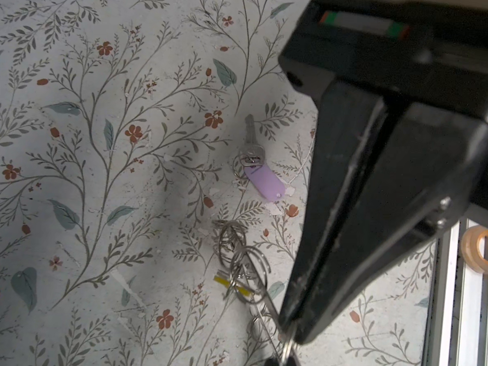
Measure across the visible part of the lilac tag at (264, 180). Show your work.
True size ~ 3.9 cm
Edges: (253, 166), (280, 198)
Size in pixels = sqrt((280 - 253)**2 + (198 - 166)**2) = 42 px
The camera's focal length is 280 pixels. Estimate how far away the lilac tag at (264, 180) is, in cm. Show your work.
Distance = focal length * true size / size in pixels = 280 * 3.9 / 42 = 26.0 cm
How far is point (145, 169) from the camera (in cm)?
25.9
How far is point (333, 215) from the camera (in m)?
0.088
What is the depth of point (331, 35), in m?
0.094
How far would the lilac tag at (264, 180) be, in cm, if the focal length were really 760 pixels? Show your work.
Distance = focal length * true size / size in pixels = 760 * 3.9 / 42 = 70.6 cm
